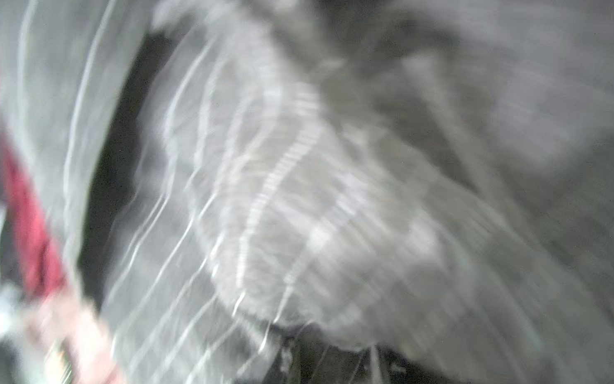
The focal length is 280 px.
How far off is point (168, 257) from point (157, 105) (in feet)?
0.18

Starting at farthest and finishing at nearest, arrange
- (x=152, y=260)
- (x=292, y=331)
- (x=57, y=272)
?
(x=57, y=272) → (x=152, y=260) → (x=292, y=331)

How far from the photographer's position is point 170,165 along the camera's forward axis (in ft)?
0.33

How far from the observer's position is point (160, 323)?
0.417ft

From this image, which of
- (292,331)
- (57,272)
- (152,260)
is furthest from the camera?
(57,272)

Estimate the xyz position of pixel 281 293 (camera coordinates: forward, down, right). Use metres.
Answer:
(0.101, 0.034, -0.009)

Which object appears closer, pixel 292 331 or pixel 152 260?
pixel 292 331

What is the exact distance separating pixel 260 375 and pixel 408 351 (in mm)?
55

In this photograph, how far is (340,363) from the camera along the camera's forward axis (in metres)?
0.09

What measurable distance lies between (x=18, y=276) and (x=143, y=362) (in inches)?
9.84

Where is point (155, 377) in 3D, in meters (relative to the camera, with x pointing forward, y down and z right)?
(0.131, 0.077, -0.066)

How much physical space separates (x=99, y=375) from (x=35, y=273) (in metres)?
0.11

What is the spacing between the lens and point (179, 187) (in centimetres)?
10.1

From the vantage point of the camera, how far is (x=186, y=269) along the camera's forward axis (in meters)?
0.12

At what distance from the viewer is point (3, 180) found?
0.26m

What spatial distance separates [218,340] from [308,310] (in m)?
0.04

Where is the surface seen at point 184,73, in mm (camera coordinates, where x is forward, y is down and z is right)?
(85, -32, -35)

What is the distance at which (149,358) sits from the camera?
0.432 feet

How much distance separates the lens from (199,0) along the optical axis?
76 millimetres

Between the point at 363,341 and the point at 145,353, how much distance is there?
0.10 meters

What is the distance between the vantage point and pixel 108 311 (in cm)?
13.9

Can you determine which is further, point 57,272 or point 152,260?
point 57,272
